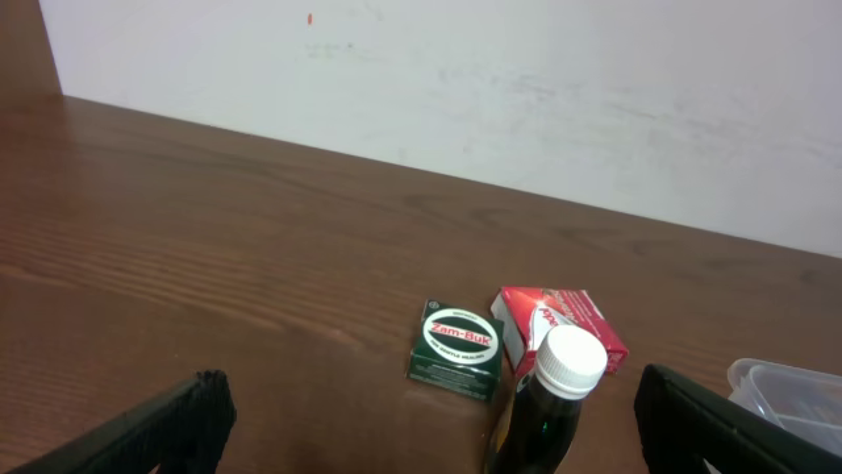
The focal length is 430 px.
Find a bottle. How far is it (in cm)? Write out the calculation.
Position in the image: (530, 439)
Edges: (515, 391), (576, 423)
Span in pixels = sqrt((576 - 515)**2 + (423 - 391)**2) = 69 px
Real span ~ 3.2 cm
Depth = focal length * real span / span in pixels = 430 * 3.2 / 69 = 19.9 cm
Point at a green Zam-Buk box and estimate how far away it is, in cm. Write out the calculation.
Position in the image: (457, 349)
Edges: (419, 338), (501, 363)
Span in pixels = sqrt((501 - 419)**2 + (363 - 338)**2) = 86 px
Real span ~ 5.9 cm
Depth = focal length * real span / span in pixels = 430 * 5.9 / 86 = 29.5 cm
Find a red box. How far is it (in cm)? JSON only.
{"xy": [533, 308], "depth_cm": 33.5}
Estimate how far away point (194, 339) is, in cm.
29.5
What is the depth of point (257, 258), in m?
0.381
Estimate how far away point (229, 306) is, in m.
0.328
